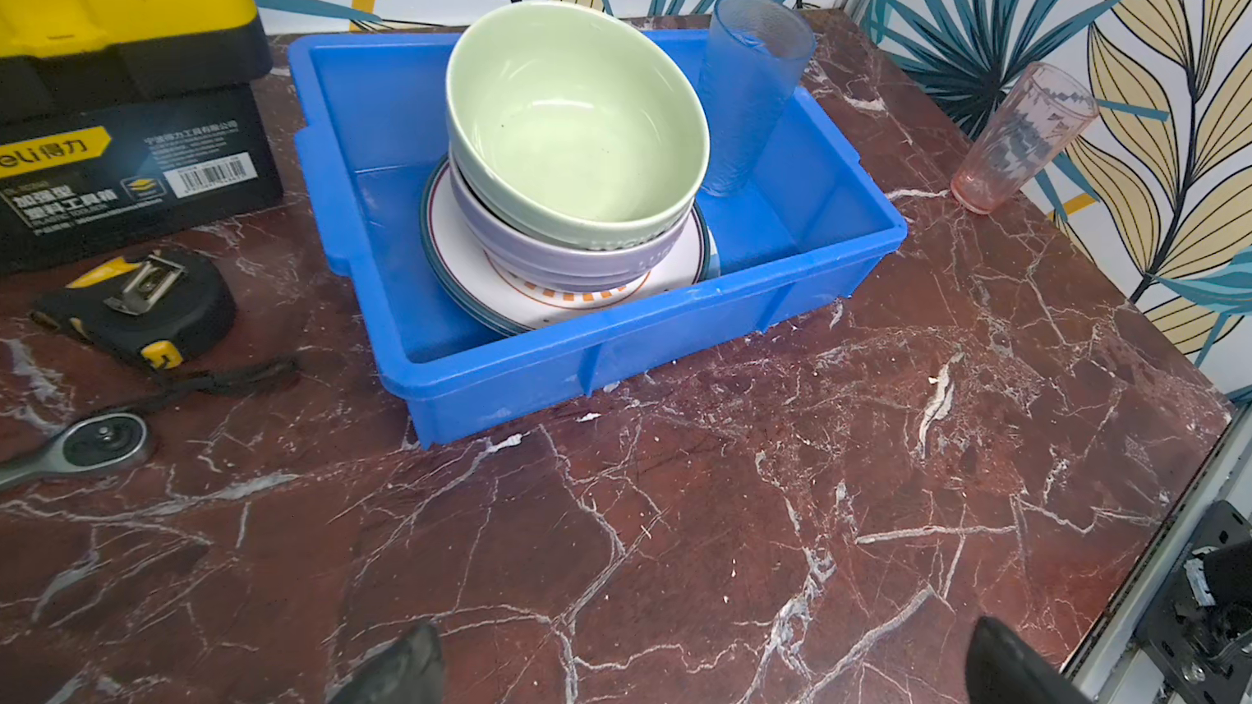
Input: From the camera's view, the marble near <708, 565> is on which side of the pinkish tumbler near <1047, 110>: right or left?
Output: left
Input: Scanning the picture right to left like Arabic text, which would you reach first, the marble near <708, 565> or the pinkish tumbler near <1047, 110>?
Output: the pinkish tumbler
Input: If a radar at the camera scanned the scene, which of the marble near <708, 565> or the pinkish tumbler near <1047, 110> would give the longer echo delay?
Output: the pinkish tumbler
